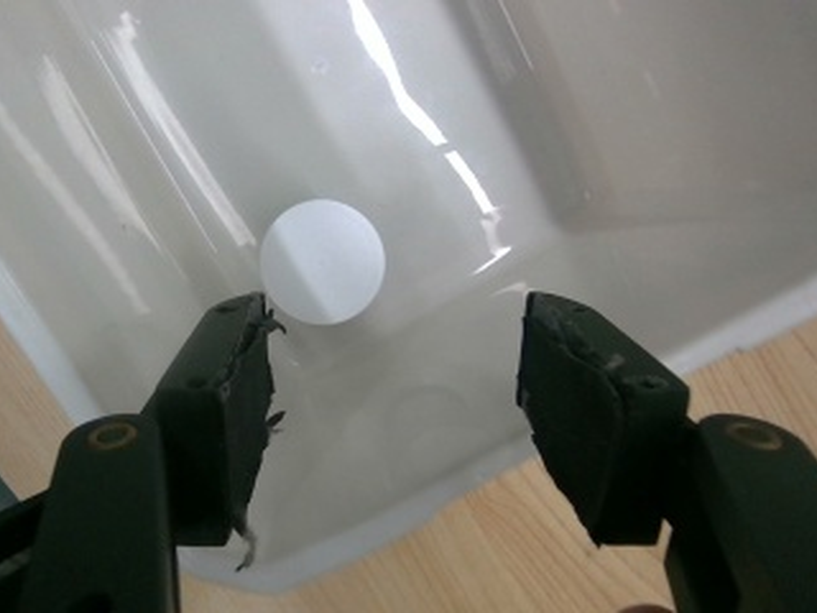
Locate a white ball and estimate the distance from the camera (inches). 322,261, 7.0 in
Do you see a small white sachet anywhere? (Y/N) N
